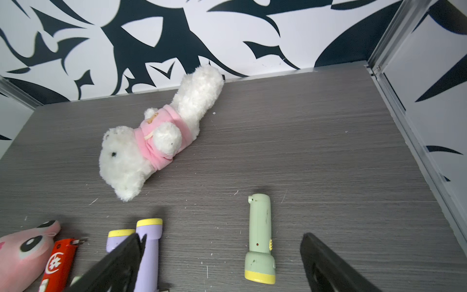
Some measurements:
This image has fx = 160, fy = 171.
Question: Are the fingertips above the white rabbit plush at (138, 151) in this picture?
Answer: No.

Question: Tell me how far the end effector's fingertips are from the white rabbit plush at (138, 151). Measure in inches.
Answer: The white rabbit plush at (138, 151) is 10.9 in away.

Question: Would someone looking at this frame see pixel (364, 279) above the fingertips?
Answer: No.

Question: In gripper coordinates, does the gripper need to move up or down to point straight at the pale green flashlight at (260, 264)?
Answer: For pointing at the pale green flashlight at (260, 264), the required vertical shift in gripper coordinates is down.

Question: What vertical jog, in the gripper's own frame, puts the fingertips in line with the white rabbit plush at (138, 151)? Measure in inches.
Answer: For the arm to point straight at the white rabbit plush at (138, 151), its up/down shift in the end effector's frame is 2.3 in down.

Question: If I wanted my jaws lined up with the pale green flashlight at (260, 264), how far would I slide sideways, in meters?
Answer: It comes to 0.051 m right.

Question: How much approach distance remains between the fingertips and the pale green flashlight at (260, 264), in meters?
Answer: I'd say 0.081 m.

